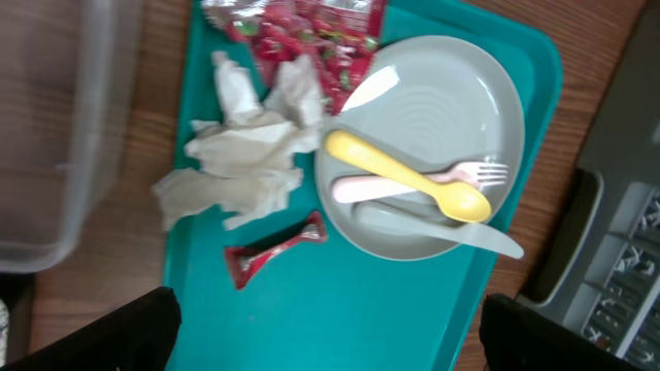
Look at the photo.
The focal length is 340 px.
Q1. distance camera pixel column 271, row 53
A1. about 227 millimeters

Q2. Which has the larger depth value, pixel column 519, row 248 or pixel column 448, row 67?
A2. pixel column 519, row 248

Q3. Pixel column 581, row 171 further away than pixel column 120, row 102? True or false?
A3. true

